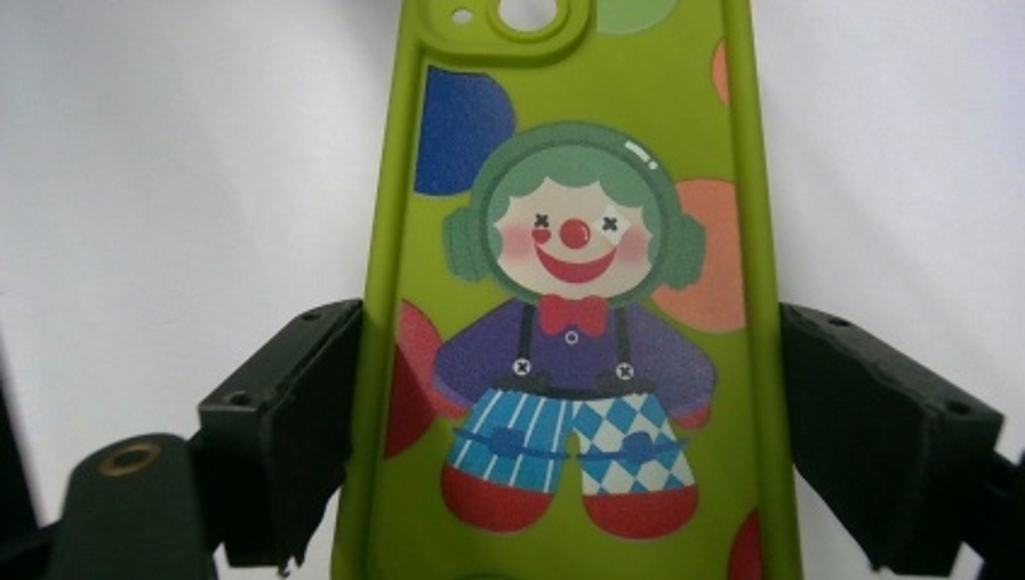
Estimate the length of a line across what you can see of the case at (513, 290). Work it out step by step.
Real size ≈ 6.3 cm
Edge pixels: (366, 290), (774, 290)
Apparent size = 774 - 366 = 408 px
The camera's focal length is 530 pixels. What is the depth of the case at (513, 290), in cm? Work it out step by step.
Distance = focal length * real size / apparent size = 530 * 6.3 / 408 = 8.2 cm
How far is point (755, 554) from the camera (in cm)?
7.1
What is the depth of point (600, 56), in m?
0.10
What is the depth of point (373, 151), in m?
0.15
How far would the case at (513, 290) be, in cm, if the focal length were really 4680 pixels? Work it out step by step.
Distance = focal length * real size / apparent size = 4680 * 6.3 / 408 = 72.3 cm
